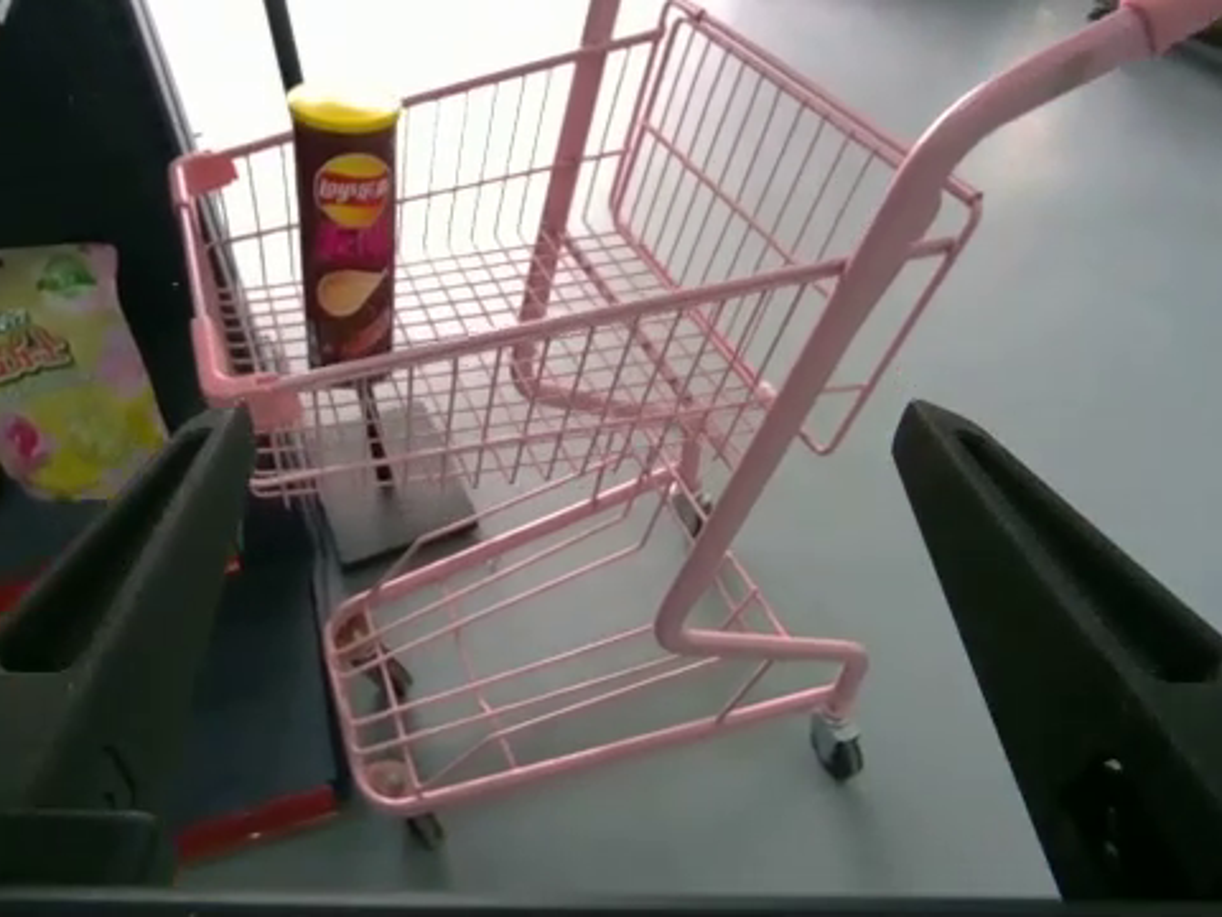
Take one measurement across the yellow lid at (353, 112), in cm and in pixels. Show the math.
Real size ≈ 6.5 cm
Opposite edges: (289, 103), (398, 119)
Size in the image = sqrt((398 - 289)^2 + (119 - 103)^2) = 110 px
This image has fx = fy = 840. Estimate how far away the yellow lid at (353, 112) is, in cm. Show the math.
Depth = focal length * real size / size in the image = 840 * 6.5 / 110 = 49.6 cm
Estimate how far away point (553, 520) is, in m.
1.176
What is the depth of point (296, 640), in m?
1.042
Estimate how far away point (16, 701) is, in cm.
7.2
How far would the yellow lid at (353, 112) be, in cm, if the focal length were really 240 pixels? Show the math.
Depth = focal length * real size / size in the image = 240 * 6.5 / 110 = 14.2 cm
